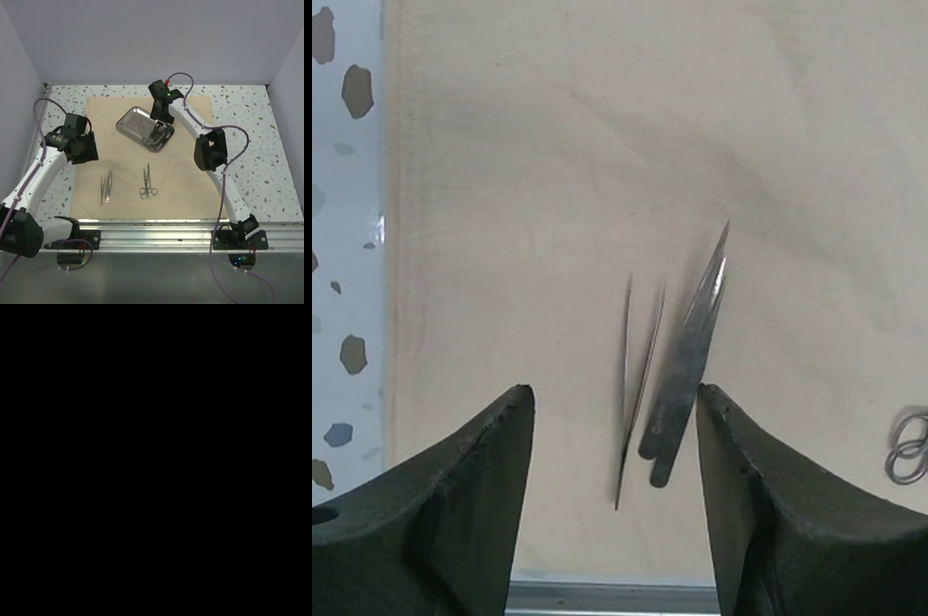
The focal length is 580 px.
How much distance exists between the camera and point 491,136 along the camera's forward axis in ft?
0.80

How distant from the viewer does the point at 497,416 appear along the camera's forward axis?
11.7 centimetres

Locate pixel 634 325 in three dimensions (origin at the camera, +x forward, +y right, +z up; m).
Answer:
(0.280, 0.007, -0.008)

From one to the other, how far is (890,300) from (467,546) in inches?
10.10

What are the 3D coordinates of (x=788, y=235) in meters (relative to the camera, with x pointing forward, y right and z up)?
(0.269, 0.081, 0.034)

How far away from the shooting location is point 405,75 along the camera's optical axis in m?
0.23

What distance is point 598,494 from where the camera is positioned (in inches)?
12.34

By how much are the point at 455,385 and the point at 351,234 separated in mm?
85

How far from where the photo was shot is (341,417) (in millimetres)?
286

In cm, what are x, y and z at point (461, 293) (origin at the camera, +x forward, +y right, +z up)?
(26.8, -7.3, 0.7)

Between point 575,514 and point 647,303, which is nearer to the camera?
point 647,303

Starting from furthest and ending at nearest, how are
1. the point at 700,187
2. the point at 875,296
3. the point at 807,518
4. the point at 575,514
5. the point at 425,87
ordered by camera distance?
the point at 575,514 → the point at 875,296 → the point at 700,187 → the point at 425,87 → the point at 807,518

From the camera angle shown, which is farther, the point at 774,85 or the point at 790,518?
the point at 774,85

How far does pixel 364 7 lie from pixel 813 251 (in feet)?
0.72

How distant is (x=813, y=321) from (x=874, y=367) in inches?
1.84

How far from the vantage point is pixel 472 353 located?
0.28 metres

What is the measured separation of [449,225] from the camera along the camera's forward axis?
0.840 feet

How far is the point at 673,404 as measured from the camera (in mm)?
296

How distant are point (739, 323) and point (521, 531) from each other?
16.4 cm

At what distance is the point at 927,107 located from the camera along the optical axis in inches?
9.90

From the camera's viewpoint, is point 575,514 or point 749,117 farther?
point 575,514

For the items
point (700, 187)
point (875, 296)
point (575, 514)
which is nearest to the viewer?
point (700, 187)

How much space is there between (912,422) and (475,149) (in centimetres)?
26.9
